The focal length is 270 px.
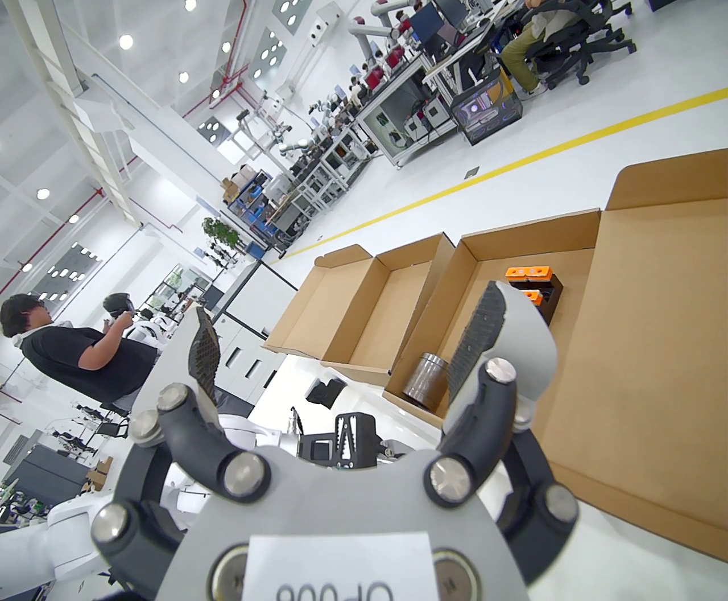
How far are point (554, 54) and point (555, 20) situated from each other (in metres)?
0.312

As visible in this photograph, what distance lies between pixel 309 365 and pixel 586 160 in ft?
6.143

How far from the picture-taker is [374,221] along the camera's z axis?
3.132 meters

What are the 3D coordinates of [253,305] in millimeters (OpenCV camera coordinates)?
(-583, 74, 1561)

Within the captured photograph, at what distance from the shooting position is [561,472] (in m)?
0.212

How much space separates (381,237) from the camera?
107.61 inches

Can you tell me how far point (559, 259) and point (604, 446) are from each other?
0.289 m

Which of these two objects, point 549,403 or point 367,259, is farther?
point 367,259

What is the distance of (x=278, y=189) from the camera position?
5371 mm

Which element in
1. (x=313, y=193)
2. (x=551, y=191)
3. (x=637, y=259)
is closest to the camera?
(x=637, y=259)

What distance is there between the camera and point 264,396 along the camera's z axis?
0.818 m

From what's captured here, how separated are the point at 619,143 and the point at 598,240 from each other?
1.717 m

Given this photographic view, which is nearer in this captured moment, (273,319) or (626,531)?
(626,531)

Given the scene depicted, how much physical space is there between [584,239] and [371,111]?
11.874 ft

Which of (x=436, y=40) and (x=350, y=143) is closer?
(x=436, y=40)

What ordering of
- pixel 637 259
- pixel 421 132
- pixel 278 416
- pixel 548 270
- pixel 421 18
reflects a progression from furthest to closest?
1. pixel 421 132
2. pixel 421 18
3. pixel 278 416
4. pixel 548 270
5. pixel 637 259

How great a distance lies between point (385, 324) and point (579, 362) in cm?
39.7

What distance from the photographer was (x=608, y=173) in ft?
4.228

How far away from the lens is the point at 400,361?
42.9 centimetres

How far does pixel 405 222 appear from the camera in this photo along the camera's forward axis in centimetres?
254.1

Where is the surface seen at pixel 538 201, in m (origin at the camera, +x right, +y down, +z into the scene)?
(1.071, -0.533, 1.520)

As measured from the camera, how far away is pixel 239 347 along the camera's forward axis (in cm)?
151.4

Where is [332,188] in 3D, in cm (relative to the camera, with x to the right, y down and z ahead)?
(-43.2, -195.0, 504.9)
